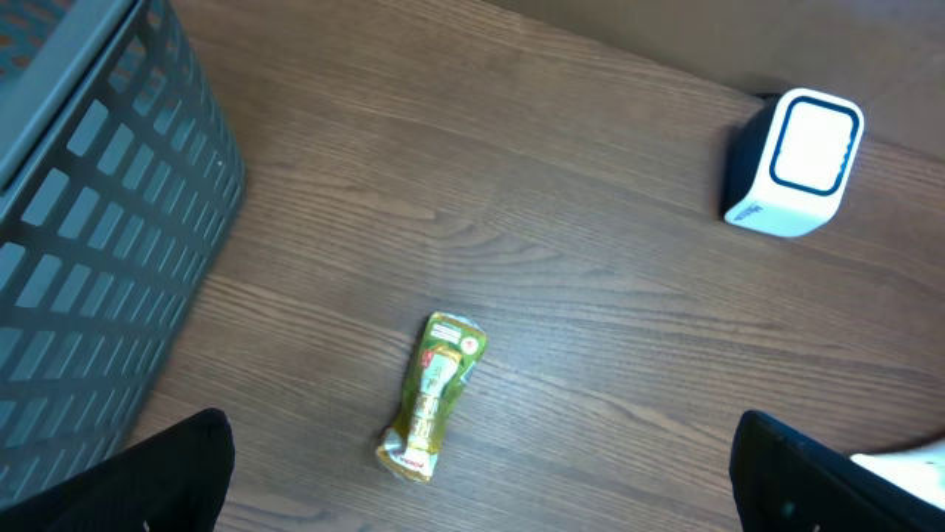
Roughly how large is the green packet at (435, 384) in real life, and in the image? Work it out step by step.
True size ~ 13.5 cm
Edges: (397, 474), (463, 318)
Size in pixels = sqrt((463 - 397)**2 + (474 - 318)**2) = 169 px
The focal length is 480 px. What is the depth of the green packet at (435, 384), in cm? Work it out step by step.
Depth = focal length * true size / size in pixels = 480 * 13.5 / 169 = 38.3 cm
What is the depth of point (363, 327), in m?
0.44
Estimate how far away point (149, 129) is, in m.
0.26
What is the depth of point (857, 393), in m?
0.48
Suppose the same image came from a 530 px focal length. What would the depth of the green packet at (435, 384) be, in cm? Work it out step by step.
Depth = focal length * true size / size in pixels = 530 * 13.5 / 169 = 42.3 cm
